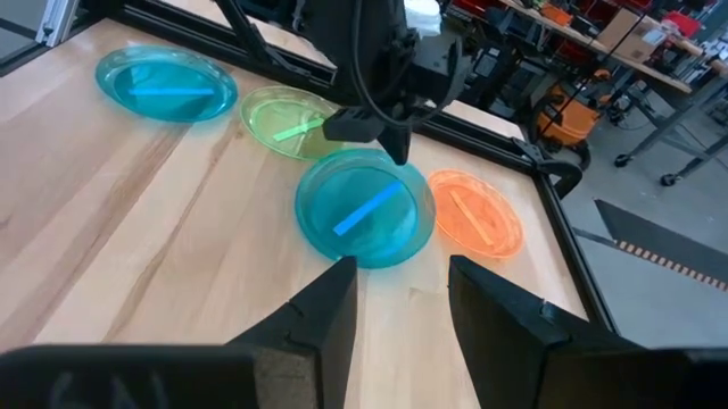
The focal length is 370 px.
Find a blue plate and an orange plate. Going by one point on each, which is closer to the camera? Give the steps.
Blue plate: pixel (160, 80), depth ~ 46.1 cm
Orange plate: pixel (479, 220), depth ~ 51.7 cm
Depths: 46.1 < 51.7
Closer: blue plate
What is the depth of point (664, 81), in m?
2.727
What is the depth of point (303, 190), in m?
0.390
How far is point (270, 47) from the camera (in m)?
0.576
